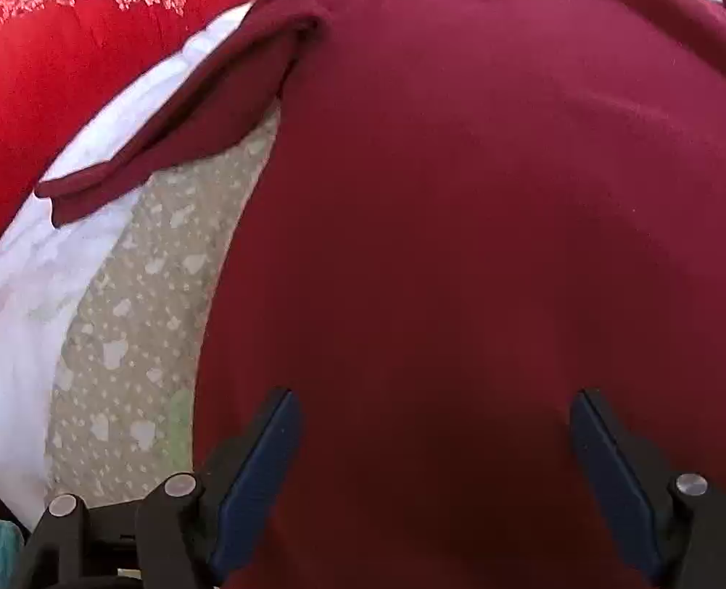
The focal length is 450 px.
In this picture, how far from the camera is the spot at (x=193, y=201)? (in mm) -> about 259 mm
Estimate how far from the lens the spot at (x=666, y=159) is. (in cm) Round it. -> about 16 cm
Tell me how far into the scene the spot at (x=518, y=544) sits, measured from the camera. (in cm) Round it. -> about 11 cm
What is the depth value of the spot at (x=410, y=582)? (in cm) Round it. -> about 11 cm
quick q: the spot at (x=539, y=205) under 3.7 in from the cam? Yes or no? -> no
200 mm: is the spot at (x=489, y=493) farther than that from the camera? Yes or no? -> no
